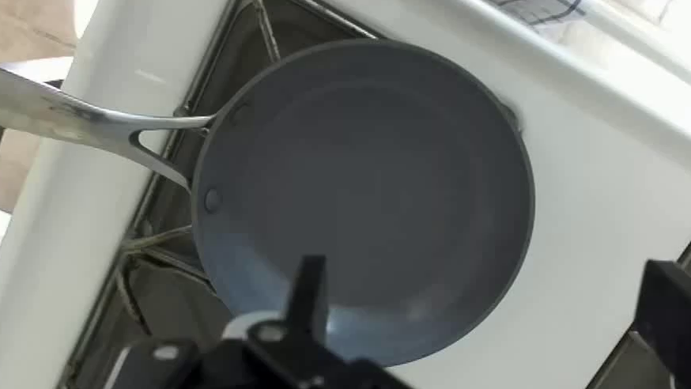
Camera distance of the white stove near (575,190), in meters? 0.376 m, roughly.
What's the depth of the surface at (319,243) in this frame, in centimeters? Estimated at 32.2 cm.
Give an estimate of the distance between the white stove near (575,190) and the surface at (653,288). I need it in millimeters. Close to 241 mm.
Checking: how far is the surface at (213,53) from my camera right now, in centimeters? Roughly 35.3 cm from the viewpoint.
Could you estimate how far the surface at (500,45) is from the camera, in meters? Maybe 0.353 m.
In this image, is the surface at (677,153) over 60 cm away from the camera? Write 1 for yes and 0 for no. 0
